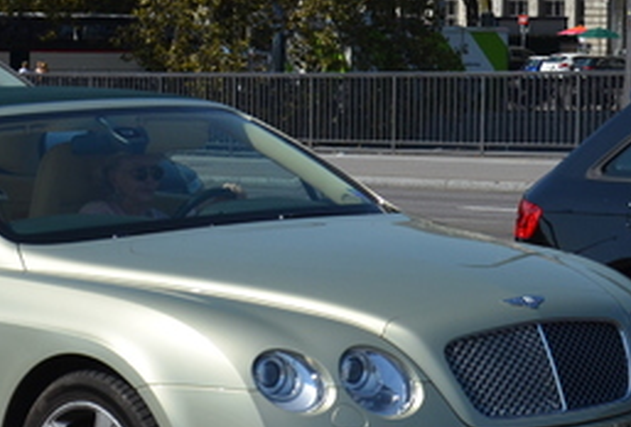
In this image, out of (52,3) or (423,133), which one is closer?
(423,133)

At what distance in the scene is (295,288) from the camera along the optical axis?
592 centimetres

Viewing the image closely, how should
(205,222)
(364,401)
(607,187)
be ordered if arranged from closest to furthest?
(364,401), (205,222), (607,187)

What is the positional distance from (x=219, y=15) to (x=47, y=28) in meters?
18.5

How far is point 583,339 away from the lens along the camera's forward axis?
6063 mm

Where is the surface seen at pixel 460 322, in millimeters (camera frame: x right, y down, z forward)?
(375, 284, 5809)

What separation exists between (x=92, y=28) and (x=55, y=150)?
60357 mm

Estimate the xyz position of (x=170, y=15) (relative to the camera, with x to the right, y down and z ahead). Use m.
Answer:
(-2.73, -3.72, 41.97)

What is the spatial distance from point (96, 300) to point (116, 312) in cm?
10

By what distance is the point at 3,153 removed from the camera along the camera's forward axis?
6.79 meters

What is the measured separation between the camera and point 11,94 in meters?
7.21

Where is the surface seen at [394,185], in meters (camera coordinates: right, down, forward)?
(1.01, -0.36, 28.81)

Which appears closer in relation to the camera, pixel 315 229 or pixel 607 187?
pixel 315 229

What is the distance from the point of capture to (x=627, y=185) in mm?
8933

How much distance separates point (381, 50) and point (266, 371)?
37.9m

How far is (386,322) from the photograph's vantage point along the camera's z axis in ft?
18.9

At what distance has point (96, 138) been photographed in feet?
22.4

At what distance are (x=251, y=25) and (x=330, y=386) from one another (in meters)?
37.6

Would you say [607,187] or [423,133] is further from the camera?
[423,133]

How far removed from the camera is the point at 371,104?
34433 millimetres

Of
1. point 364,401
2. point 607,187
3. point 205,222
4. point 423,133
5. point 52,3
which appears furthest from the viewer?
point 52,3

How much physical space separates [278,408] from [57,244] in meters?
1.09

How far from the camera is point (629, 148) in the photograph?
908 cm
